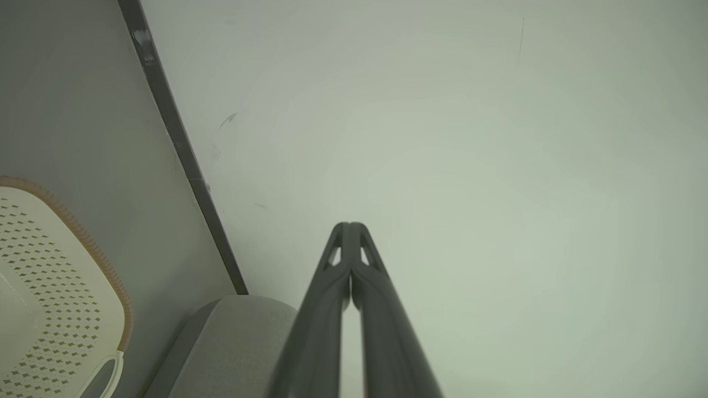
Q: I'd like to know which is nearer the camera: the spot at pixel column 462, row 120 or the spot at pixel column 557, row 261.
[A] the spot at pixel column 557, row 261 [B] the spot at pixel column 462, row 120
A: [B]
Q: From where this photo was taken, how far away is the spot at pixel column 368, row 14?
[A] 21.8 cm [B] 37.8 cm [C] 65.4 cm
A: [B]
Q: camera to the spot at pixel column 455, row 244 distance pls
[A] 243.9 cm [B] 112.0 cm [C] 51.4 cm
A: [C]
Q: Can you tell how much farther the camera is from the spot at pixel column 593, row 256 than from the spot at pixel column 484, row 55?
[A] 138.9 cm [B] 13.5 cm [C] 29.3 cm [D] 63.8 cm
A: [B]
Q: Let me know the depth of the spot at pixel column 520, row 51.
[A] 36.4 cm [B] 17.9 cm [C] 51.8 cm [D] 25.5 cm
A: [A]
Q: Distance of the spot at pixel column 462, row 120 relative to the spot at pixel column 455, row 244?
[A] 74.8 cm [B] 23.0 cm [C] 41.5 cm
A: [B]
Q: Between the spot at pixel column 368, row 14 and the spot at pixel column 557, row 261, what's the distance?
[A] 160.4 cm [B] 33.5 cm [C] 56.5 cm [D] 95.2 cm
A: [C]
